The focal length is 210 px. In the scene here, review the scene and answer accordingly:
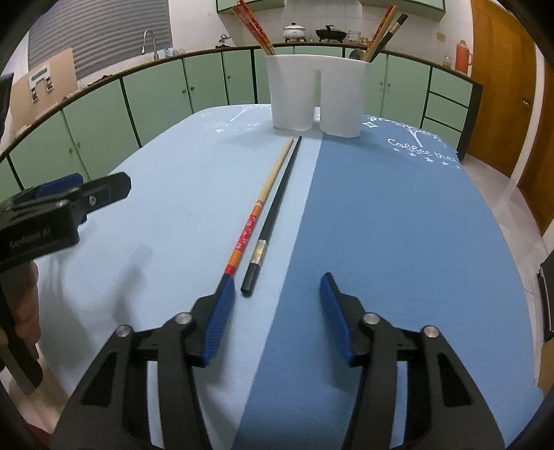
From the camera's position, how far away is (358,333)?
0.070 metres

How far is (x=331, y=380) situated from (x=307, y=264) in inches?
3.01

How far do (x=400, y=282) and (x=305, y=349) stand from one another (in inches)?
3.04

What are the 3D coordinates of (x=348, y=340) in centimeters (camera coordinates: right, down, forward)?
(2.6, 4.2, 6.7)

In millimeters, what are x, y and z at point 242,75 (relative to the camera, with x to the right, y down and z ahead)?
(-351, -1485, 1685)

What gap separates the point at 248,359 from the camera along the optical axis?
97mm

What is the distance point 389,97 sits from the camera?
4.375ft

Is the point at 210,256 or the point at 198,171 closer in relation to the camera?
the point at 210,256

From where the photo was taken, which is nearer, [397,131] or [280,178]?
[280,178]

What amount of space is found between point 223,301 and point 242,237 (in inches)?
2.39

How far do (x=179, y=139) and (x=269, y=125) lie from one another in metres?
0.160

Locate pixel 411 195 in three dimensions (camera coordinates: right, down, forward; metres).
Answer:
(0.139, -0.032, 0.188)

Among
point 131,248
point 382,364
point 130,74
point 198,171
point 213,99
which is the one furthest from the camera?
point 213,99

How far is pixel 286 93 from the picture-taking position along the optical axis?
0.877 feet

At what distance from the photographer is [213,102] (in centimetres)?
154.1

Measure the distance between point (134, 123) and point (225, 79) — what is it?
3.056ft

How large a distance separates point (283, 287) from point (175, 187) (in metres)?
0.167

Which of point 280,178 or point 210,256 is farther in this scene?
point 280,178

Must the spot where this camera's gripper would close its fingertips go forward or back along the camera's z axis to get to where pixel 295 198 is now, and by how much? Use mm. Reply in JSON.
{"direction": "forward", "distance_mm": 60}

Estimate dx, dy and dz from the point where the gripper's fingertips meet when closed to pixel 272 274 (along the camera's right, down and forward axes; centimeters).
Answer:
(-0.5, -0.5, 0.6)

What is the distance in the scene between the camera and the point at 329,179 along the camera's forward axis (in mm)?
210

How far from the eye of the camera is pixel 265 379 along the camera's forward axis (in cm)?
8.9

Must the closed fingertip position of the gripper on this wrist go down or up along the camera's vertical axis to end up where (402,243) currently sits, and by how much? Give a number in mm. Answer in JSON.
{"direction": "up", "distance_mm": 23}

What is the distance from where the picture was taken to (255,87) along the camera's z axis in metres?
1.904

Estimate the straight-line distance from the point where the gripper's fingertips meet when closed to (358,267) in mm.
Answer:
55

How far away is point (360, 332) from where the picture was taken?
0.071 meters

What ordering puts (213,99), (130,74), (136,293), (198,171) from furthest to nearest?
(213,99)
(130,74)
(198,171)
(136,293)
